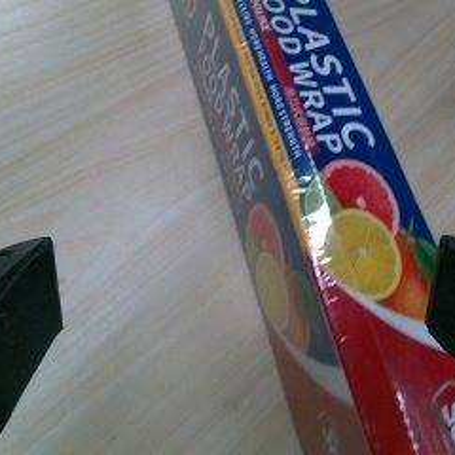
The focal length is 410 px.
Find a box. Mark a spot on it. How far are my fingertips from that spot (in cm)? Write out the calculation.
Where the fingertips would meet: pixel (238, 255), depth ≈ 11.4 cm
Box: pixel (385, 399), depth ≈ 12.2 cm
Ahead = object depth - fingertip depth = 12.2 - 11.4 = 0.8 cm
Right of the fingertips ≈ 4.5 cm
Down from the fingertips ≈ 4.4 cm
Distance = √(ahead² + right² + down²) = √(0.8² + 4.5² + 4.4²) = 6.3 cm
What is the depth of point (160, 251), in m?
0.18
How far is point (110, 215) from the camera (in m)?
0.18
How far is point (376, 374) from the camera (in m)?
0.12
